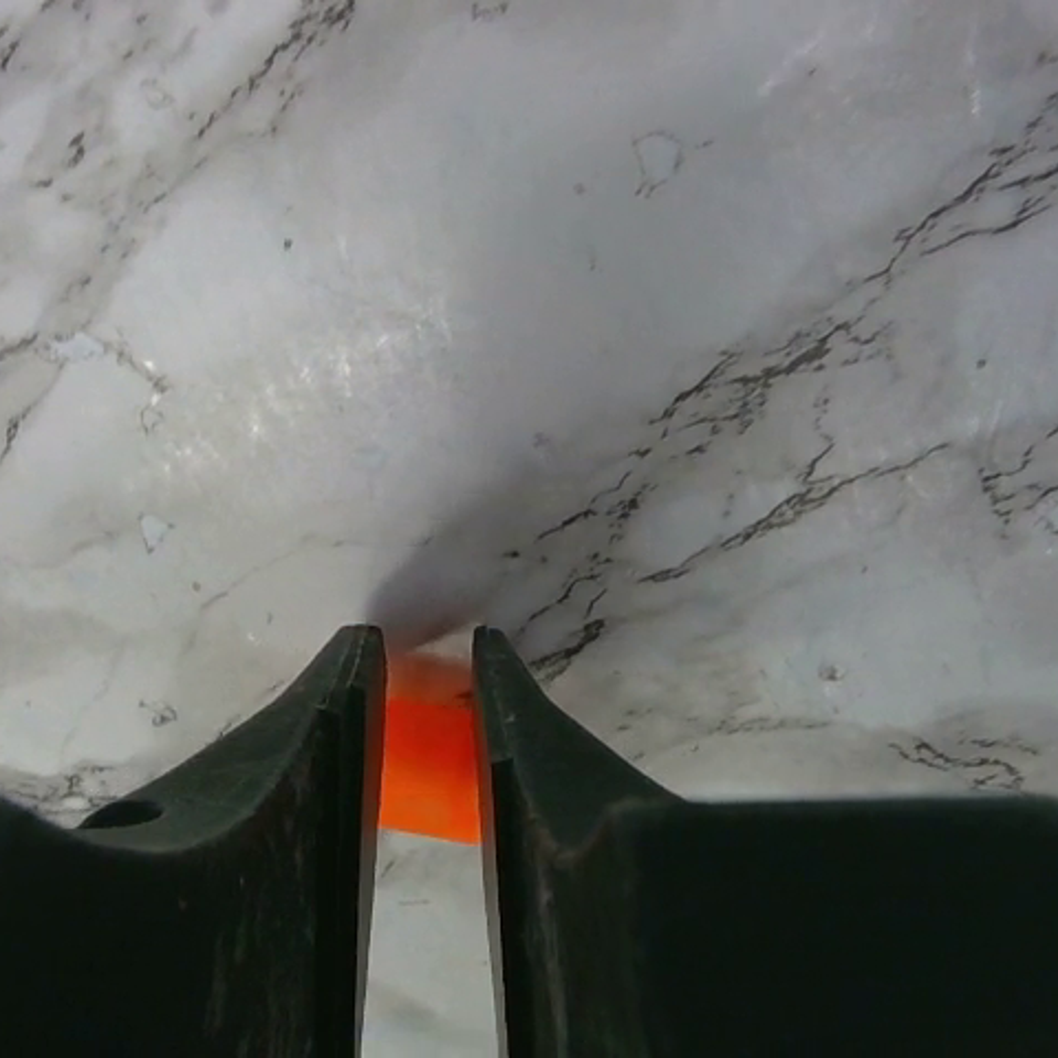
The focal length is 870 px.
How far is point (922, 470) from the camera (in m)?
0.125
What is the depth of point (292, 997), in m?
0.085
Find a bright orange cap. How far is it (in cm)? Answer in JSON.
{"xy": [430, 737], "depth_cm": 15.3}
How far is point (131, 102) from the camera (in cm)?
12.5
